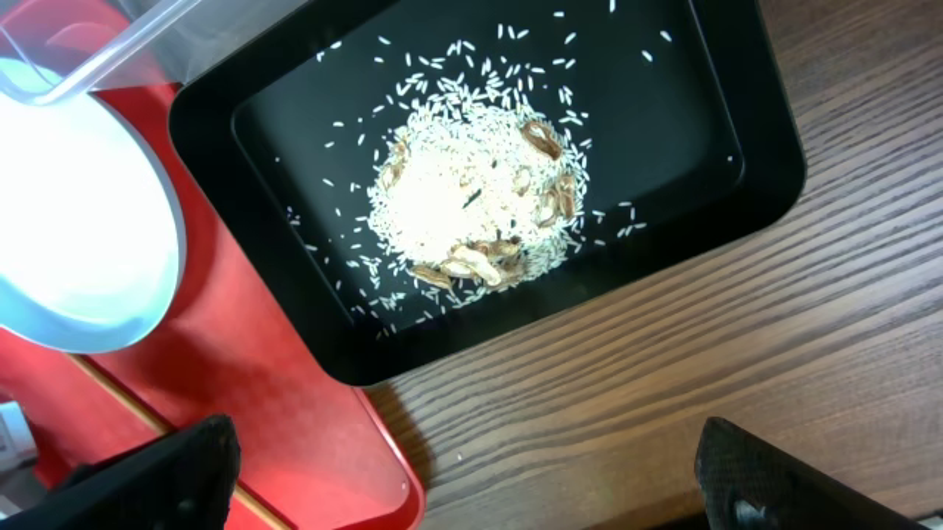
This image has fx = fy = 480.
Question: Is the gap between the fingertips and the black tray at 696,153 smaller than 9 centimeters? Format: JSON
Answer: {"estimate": false}

